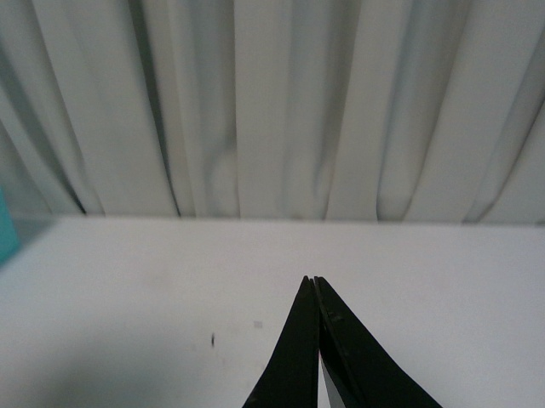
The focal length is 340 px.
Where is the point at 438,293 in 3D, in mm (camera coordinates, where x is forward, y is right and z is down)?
(447, 220, 114)

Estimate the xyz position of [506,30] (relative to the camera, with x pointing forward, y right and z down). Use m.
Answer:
(0.370, 0.257, -0.196)

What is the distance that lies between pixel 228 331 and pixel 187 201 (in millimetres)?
262

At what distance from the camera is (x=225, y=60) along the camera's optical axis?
1.429 ft

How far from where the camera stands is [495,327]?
400 mm

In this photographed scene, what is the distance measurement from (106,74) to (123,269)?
269 millimetres

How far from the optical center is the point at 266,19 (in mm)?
380

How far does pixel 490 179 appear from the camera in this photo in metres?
0.511

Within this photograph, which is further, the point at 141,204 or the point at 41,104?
the point at 141,204

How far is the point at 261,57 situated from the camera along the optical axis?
406mm

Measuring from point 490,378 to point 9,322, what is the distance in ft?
1.819

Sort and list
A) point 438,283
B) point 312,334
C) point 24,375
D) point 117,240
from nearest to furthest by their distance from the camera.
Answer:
point 312,334
point 24,375
point 438,283
point 117,240

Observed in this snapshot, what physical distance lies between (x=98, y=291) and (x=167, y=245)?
11.9cm

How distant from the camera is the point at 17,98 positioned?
1.578 ft

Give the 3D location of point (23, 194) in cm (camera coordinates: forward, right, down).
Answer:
(58.9, -43.7, -2.4)

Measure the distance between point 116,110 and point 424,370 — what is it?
0.503m

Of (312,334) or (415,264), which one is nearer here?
(312,334)

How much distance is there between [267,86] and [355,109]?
11.6 centimetres

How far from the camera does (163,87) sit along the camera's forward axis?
1.536ft

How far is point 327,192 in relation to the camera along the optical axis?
0.551 meters

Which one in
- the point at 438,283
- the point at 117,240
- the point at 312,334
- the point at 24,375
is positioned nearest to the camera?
the point at 312,334

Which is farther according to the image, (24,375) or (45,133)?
(45,133)

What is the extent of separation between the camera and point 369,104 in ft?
1.405
